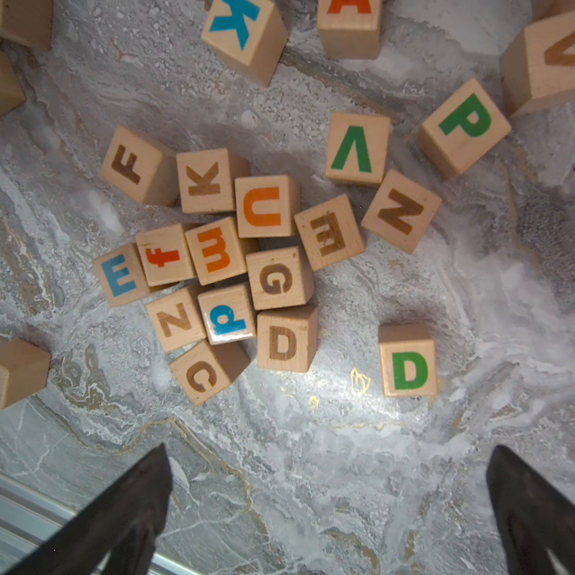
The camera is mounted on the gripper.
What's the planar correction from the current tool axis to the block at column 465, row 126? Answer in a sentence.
The sideways and vertical offset from the gripper's axis to the block at column 465, row 126 is 6.5 cm to the right and 8.1 cm up.

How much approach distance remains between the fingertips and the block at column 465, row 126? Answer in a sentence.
The gripper's remaining advance to be level with the block at column 465, row 126 is 10.3 cm.

